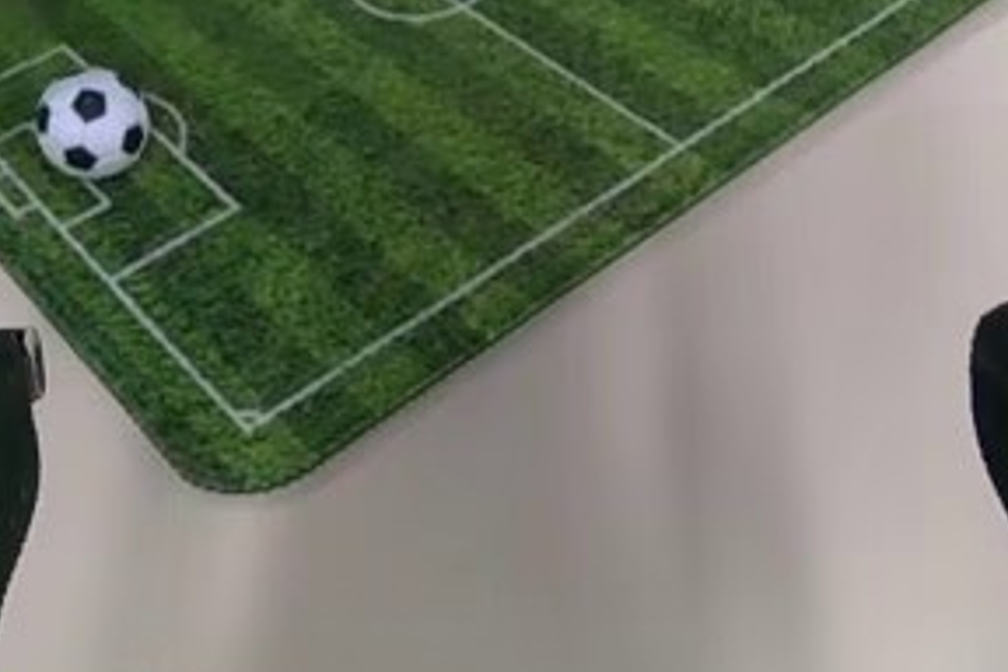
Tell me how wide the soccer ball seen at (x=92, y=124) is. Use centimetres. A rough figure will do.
2 cm

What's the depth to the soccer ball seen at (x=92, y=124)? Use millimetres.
The soccer ball seen at (x=92, y=124) sits about 292 mm away.

